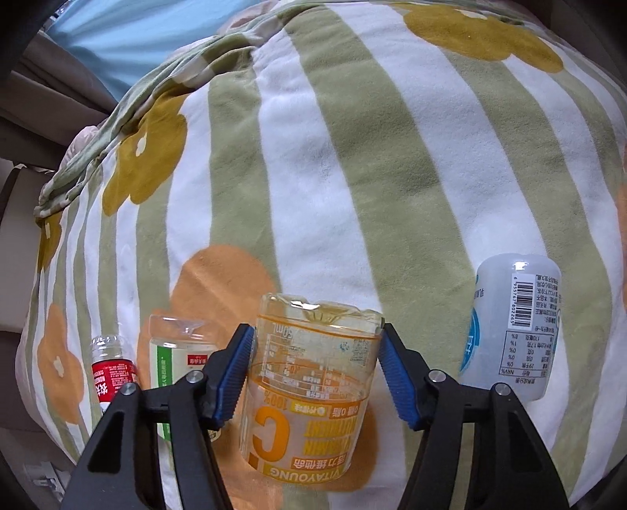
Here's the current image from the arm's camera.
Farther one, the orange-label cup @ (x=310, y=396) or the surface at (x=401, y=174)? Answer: Between the orange-label cup @ (x=310, y=396) and the surface at (x=401, y=174), the one lying at greater depth is the surface at (x=401, y=174).
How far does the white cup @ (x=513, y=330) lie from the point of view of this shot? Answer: The camera sees the white cup @ (x=513, y=330) at a depth of 8.3 centimetres.
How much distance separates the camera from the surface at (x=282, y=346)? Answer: Measured from the camera, the surface at (x=282, y=346) is 8.8 centimetres away.
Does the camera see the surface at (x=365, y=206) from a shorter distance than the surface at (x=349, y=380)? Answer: no
